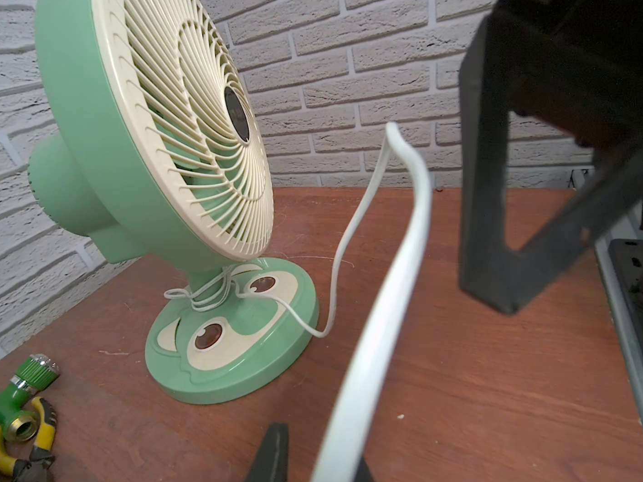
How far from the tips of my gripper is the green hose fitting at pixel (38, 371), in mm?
Approximately 420 millimetres.
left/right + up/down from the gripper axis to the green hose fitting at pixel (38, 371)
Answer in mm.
Left by 319 millimetres, then down by 187 millimetres.
